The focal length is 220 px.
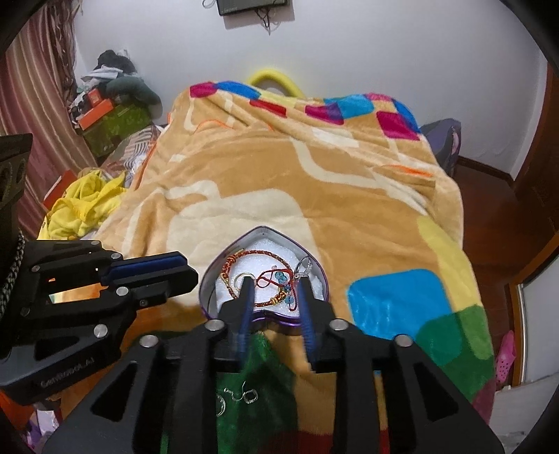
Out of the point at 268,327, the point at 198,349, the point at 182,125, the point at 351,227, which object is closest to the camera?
the point at 198,349

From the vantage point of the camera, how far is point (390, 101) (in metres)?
0.478

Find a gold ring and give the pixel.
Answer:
(242, 278)

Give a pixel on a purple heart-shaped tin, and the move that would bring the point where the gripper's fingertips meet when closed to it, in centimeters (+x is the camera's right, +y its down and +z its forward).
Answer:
(207, 290), offset (-5.4, 1.2, 3.6)

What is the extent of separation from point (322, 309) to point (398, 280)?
0.426ft

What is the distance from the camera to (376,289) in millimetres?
173

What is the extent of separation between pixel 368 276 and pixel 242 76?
4.602ft

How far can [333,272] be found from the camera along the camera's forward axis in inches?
7.61

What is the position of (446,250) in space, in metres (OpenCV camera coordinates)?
(0.197, 0.022, 0.185)

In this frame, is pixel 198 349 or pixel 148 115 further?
pixel 148 115

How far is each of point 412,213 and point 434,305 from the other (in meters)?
0.122

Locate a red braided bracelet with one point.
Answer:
(252, 257)

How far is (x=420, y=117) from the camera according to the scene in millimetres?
986

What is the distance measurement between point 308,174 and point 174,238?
183mm

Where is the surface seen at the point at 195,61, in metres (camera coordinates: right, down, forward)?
(-0.512, -1.129, 1.038)

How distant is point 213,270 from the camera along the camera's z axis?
177 millimetres

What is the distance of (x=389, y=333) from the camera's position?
0.474 ft

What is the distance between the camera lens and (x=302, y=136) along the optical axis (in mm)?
454

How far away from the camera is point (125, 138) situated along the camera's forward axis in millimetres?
951

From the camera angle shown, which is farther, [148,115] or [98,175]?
[148,115]

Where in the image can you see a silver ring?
(305,267)
